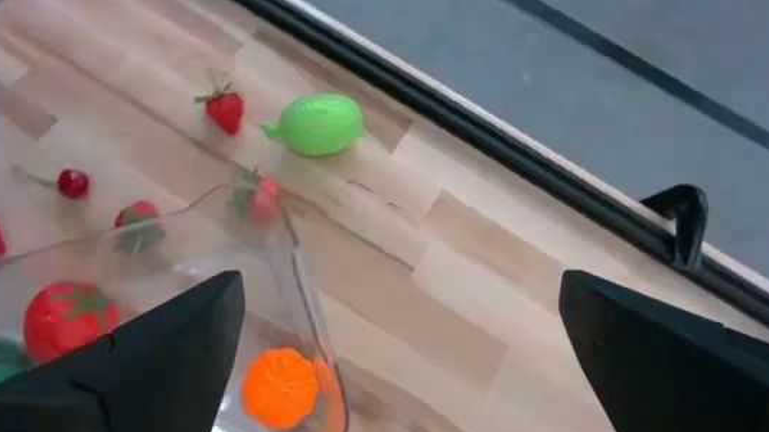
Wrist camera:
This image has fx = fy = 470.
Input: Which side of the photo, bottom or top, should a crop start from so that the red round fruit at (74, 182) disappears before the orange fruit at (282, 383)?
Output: Top
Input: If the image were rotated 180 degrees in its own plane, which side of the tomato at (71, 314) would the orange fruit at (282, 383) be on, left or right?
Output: Left
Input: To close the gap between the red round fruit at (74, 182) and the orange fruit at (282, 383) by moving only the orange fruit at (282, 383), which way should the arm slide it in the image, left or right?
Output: Left
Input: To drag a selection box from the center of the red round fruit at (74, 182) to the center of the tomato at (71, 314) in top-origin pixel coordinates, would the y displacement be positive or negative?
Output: Positive
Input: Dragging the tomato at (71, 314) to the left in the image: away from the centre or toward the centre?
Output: Away from the centre
